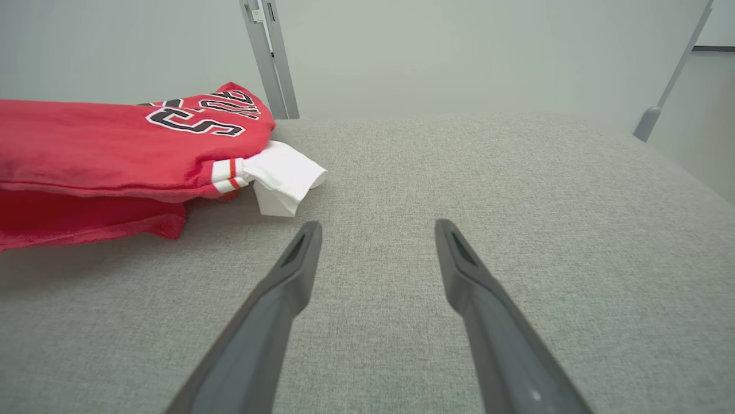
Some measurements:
**Please report the distance between the lens and pixel (54, 297).
[1] 19.1 cm
[2] 42.3 cm
[3] 28.4 cm
[4] 12.8 cm**
1

**how far between pixel (54, 297) and pixel (78, 365)
[1] 31.3 cm
[2] 7.0 cm
[3] 14.8 cm**
2

**How far is pixel (613, 186) from me, looking through this camera?
[1] 12.6 cm
[2] 25.3 cm**
2

**Could you work out the distance between pixel (522, 114) and pixel (613, 186)?
[1] 18.7 cm
[2] 29.8 cm**
1

**Camera-to-pixel (522, 114) range?
[1] 40.1 cm
[2] 83.9 cm**
1

